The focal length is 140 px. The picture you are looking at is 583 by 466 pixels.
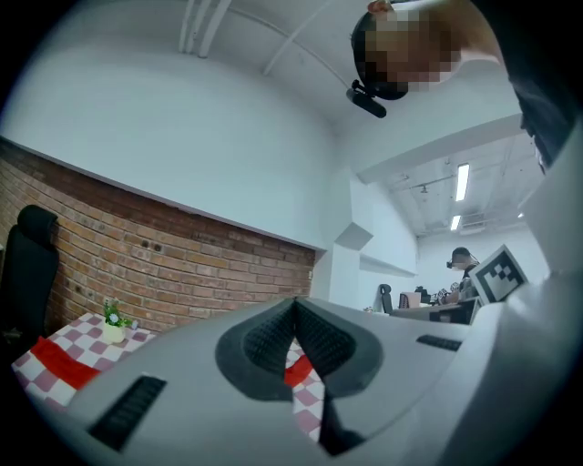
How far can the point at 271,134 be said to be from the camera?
0.906 meters

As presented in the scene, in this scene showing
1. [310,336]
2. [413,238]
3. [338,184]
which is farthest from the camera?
[413,238]

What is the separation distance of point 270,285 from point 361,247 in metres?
0.895

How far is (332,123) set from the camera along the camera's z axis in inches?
61.79

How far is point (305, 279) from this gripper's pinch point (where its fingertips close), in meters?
1.022

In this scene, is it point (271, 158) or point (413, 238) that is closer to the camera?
point (271, 158)

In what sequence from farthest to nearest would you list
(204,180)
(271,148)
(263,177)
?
(271,148), (263,177), (204,180)

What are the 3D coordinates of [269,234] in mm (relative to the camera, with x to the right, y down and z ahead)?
(-139, 16, 820)

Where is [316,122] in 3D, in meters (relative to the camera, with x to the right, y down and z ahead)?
(0.278, -1.258, 1.329)

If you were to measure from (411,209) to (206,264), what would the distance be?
4.441m

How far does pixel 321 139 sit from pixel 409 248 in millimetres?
3805

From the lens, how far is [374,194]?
1976mm

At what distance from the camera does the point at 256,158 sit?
806 mm

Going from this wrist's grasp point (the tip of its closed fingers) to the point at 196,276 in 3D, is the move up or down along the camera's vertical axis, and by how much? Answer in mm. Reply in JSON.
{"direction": "down", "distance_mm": 186}

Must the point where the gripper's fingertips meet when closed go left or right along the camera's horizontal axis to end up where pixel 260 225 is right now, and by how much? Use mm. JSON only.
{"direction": "left", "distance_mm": 189}

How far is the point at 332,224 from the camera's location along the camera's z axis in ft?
3.596

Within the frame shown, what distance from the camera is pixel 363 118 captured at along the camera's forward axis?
1185mm

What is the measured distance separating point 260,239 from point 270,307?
826 mm

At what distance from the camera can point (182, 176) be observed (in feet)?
1.772

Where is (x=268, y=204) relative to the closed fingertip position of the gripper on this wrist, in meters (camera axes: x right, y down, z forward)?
(-0.153, -0.218, 0.704)

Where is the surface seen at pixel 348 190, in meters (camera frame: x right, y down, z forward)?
(0.455, -0.334, 1.052)

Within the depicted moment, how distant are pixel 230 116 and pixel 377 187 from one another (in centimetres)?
237.9

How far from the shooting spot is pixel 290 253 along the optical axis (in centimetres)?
102.1

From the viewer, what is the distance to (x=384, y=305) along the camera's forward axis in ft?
5.583

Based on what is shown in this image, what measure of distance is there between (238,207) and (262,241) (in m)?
0.297

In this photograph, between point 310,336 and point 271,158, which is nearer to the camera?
point 310,336

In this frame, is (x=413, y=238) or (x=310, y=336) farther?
(x=413, y=238)
